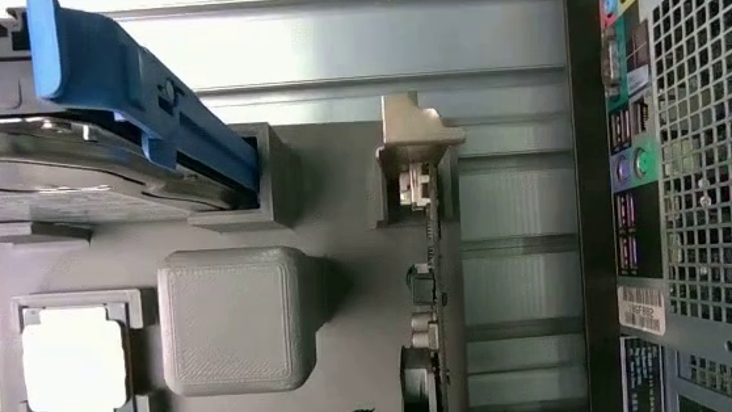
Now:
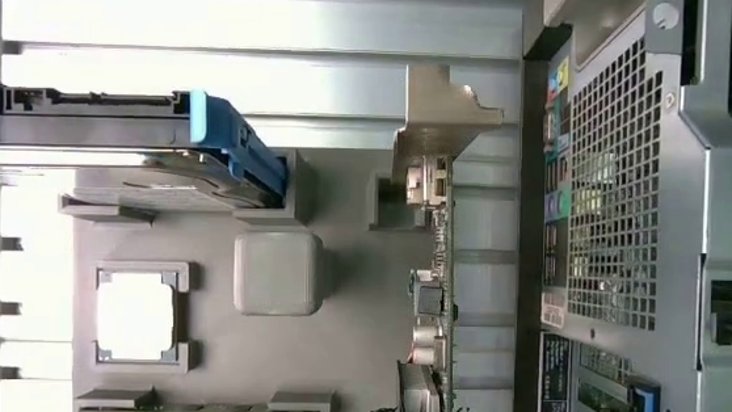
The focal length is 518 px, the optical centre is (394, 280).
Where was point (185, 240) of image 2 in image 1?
[134, 260]
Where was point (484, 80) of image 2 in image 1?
[511, 12]
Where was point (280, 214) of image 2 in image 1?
[252, 217]
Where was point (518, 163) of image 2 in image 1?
[570, 118]
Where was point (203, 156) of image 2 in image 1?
[89, 130]
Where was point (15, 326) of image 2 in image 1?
out of view
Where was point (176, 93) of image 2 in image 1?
[14, 13]
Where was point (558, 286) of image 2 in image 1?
[646, 277]
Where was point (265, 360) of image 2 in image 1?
[256, 406]
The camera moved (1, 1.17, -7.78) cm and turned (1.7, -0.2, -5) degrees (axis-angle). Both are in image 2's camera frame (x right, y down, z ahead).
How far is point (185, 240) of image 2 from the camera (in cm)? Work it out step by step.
Match in image 1: (134, 260)
Lens distortion: small
Corrected for the turn = (134, 260) rotated by (-1.7, 0.2, 5) degrees = (139, 253)
Shift in x = 139 - 185 = -46 px
Pixels from centre = 139 - 394 = -255 px
Depth = (focal length * move right - pixels from centre * move ahead) / shift = (518 * 1 - (-255) * (-7.78)) / (-46) = (518 - 1983.9) / (-46) = -1465.9 / (-46) = 31.9 cm
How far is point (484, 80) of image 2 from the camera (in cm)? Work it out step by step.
Match in image 1: (511, 12)
Lens distortion: small
Corrected for the turn = (511, 12) rotated by (-1.7, 0.2, 5) degrees = (533, 42)
Shift in x = 533 - 484 = 49 px
Pixels from centre = 533 - 394 = 139 px
Depth = (focal length * move right - pixels from centre * move ahead) / shift = (518 * 1 - 139 * (-7.78)) / 49 = (518 - (-1081.42)) / 49 = 1599.42 / 49 = 32.6 cm
